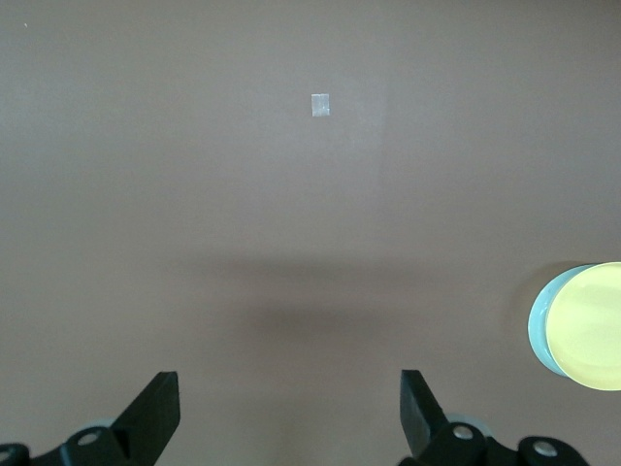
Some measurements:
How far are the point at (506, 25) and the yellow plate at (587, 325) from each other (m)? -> 0.436m
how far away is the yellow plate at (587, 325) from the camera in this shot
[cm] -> 54.0cm
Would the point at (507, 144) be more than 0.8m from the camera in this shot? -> no
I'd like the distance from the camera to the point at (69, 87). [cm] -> 53.0cm
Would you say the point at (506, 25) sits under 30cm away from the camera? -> no
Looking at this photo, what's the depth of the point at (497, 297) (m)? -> 0.556m
